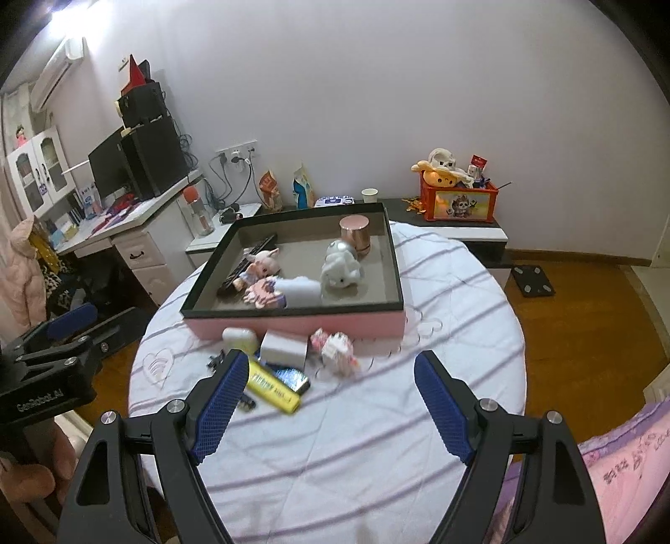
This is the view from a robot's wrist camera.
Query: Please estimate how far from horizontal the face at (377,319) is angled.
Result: 87°.
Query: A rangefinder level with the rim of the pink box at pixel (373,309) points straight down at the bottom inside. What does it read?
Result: 50 mm.
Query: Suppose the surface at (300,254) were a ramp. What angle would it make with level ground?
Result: 1°.
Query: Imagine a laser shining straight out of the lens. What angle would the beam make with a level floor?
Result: 41°.
